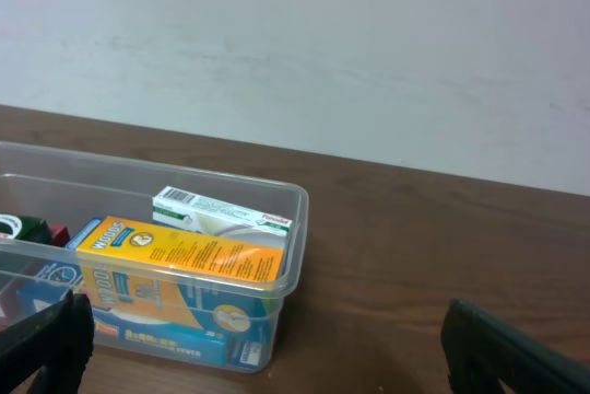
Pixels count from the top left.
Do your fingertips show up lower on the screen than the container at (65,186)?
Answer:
yes
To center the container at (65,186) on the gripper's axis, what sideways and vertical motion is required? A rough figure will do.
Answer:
left: 20 centimeters / down: 6 centimeters
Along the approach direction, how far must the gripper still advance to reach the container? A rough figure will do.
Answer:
24 centimeters
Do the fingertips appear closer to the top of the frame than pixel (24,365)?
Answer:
yes
